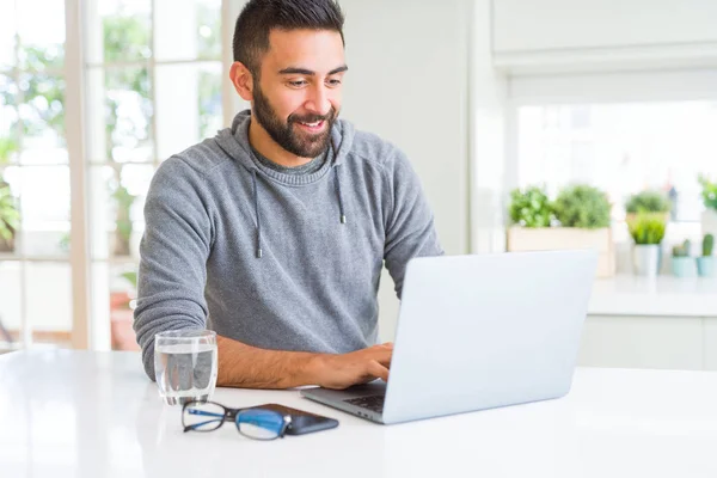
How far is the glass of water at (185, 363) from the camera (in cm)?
138.4
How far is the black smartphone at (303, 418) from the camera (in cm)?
125.2
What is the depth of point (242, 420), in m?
1.211
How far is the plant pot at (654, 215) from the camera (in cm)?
337.7
